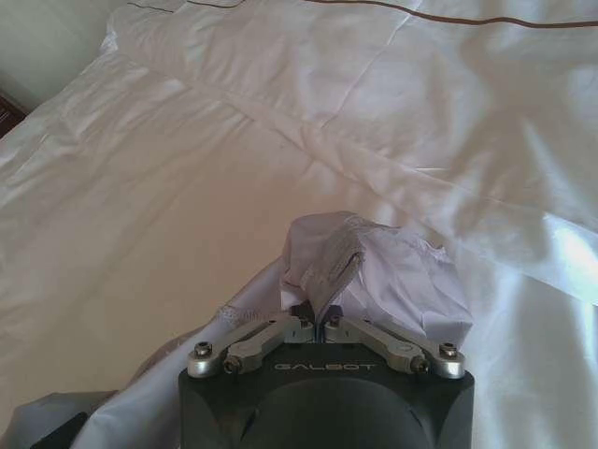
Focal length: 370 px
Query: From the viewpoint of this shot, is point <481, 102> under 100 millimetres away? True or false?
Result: False.
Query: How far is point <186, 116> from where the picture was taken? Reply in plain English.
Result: Point <186, 116> is at a depth of 663 millimetres.
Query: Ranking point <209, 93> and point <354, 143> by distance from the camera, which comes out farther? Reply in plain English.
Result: Looking at point <209, 93> and point <354, 143>, the one further back is point <209, 93>.
